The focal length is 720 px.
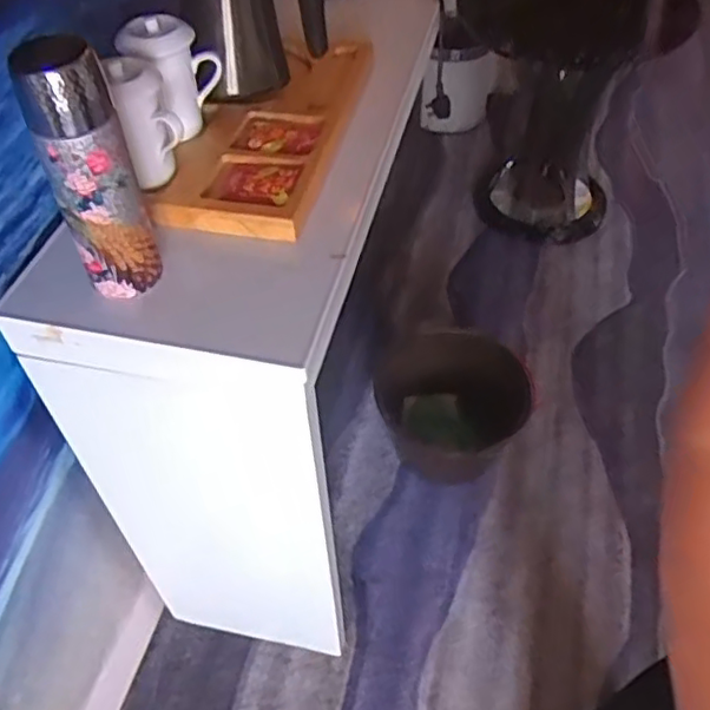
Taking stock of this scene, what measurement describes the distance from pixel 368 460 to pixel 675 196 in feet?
3.335

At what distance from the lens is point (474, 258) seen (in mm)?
1624

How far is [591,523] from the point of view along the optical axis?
1249 millimetres

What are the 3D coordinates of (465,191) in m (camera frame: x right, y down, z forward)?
(0.265, -0.393, 1.719)

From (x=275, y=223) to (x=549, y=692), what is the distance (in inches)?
32.94

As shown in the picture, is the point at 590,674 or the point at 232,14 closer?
the point at 232,14

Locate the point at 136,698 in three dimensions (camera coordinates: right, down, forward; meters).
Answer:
(-0.329, 0.516, 1.076)

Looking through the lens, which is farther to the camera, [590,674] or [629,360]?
[629,360]

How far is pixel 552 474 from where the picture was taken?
4.285ft

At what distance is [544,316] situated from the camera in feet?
4.983

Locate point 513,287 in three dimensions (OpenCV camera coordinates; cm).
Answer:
(34.6, -14.8, 156.4)

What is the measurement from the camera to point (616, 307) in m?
1.551

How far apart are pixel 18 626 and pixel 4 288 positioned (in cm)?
39.1

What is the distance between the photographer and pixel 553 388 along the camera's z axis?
1.371 m

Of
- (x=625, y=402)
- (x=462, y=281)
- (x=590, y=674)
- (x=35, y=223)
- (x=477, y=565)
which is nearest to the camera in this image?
(x=35, y=223)

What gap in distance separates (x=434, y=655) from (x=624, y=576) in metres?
0.340

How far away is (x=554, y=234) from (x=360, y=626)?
0.991 metres

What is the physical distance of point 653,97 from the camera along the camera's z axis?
1.835m

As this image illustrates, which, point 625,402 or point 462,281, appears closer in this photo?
point 625,402

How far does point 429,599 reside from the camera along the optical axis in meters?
1.181

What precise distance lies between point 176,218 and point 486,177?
3.891 feet

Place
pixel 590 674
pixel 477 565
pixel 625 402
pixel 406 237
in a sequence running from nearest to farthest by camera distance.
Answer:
pixel 590 674 < pixel 477 565 < pixel 625 402 < pixel 406 237

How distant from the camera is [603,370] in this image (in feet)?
4.699
